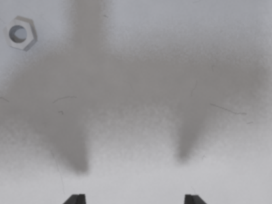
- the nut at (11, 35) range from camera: 9.5 centimeters
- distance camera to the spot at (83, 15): 10.0 centimeters
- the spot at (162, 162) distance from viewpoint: 10.5 centimeters
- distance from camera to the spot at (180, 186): 10.7 centimeters
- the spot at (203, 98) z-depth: 10.6 centimeters
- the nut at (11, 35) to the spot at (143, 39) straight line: 4.9 centimeters
